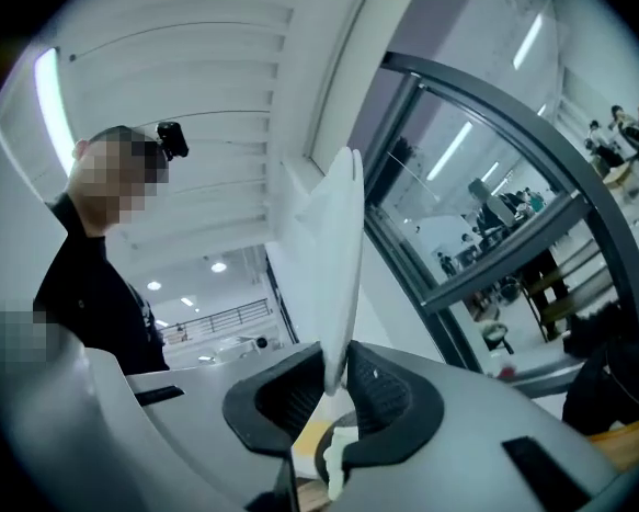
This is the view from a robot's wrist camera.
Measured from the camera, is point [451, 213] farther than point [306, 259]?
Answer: Nope.
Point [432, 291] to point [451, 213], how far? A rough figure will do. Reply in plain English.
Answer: The distance from point [432, 291] to point [451, 213] is 40cm.
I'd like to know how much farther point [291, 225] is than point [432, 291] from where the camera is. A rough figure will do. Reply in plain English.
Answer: Subtracting the depth of point [432, 291] from that of point [291, 225] gives 77cm.
